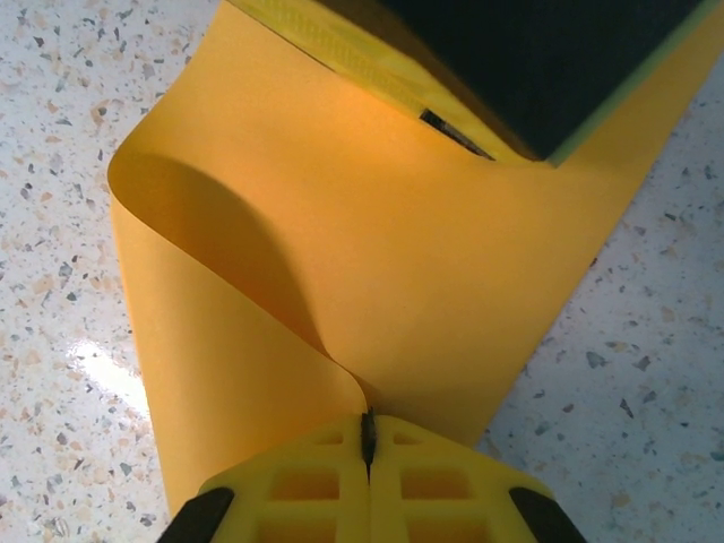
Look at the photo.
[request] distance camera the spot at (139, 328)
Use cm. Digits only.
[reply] 9.8
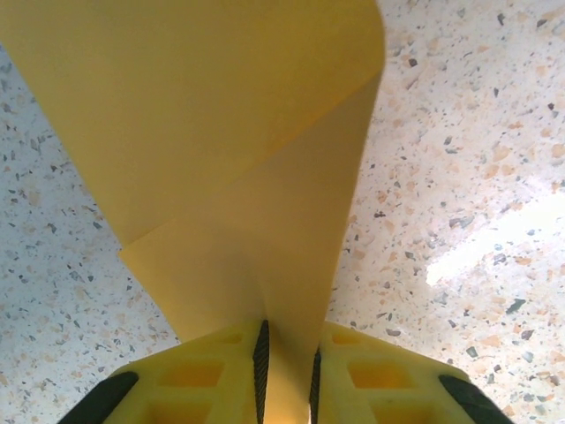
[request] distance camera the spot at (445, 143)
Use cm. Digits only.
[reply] 9.0
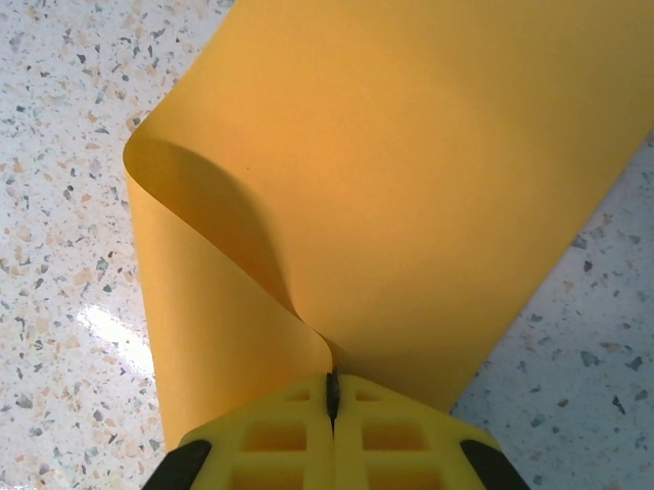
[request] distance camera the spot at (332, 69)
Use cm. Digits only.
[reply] 9.5
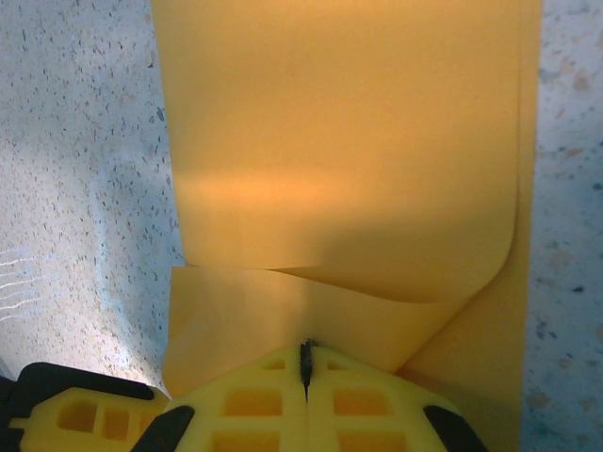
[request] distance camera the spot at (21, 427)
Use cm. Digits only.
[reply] 9.6
